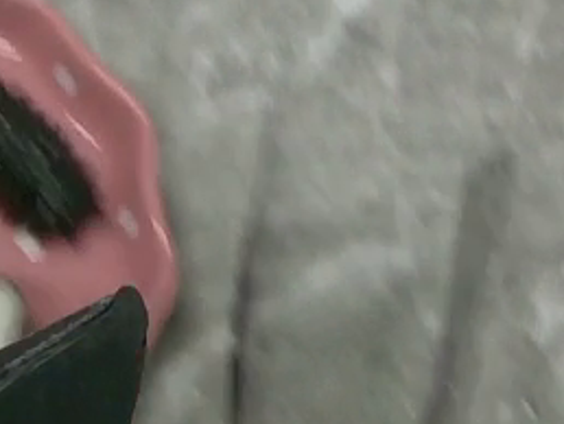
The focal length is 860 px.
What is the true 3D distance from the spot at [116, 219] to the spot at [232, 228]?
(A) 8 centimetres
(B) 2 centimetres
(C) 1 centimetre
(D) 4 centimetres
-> (D) 4 centimetres
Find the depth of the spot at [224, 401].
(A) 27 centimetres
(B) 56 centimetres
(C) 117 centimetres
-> (A) 27 centimetres
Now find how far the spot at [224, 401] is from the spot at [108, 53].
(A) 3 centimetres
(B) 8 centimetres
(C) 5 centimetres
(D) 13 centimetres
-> (D) 13 centimetres
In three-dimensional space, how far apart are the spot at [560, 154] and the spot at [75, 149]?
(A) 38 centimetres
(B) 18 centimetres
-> (B) 18 centimetres
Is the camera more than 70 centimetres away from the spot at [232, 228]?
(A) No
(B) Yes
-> (A) No
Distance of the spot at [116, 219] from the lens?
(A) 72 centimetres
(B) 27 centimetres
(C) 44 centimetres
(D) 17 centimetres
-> (B) 27 centimetres
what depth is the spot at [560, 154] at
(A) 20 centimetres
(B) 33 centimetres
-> (B) 33 centimetres
